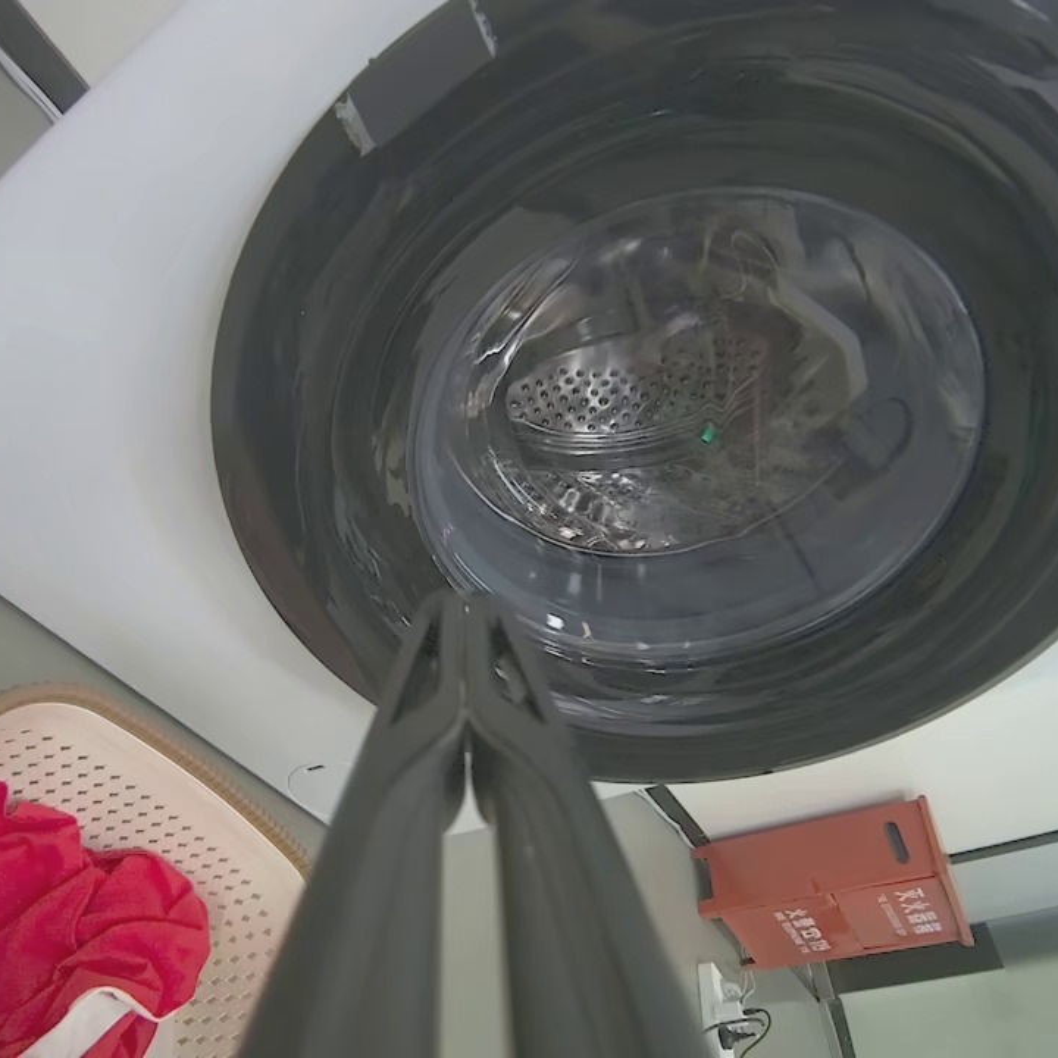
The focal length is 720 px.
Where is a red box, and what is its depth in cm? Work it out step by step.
Position in the image: (829, 889)
Opposite edges: (700, 901), (950, 870)
Apparent size = √((950 - 700)² + (901 - 870)²) = 252 px
Actual size ≈ 44.6 cm
Distance from the camera = focal length × actual size / apparent size = 720 × 44.6 / 252 = 127.4 cm
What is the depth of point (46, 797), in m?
0.459
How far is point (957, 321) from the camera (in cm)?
34.0
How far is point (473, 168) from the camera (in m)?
0.283
